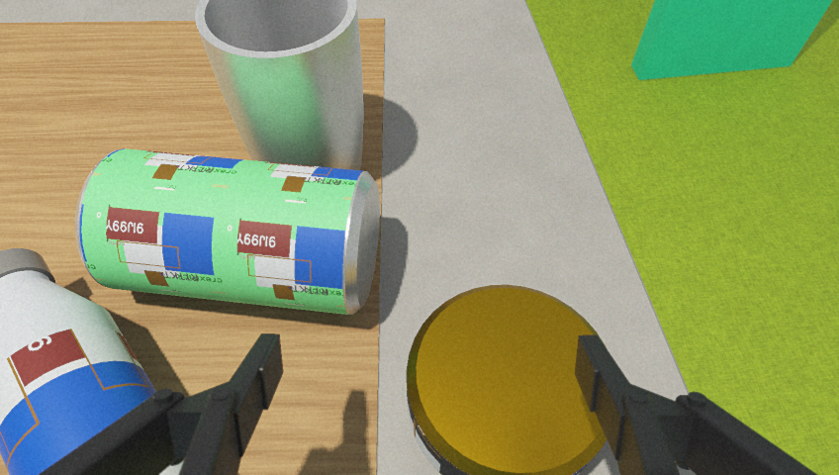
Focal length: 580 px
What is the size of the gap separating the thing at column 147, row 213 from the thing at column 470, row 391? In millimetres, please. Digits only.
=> 29
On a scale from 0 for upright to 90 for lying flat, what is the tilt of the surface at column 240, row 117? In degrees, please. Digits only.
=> 3
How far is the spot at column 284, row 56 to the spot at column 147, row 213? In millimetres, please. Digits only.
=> 86
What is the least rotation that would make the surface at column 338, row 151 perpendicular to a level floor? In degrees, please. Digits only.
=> 4
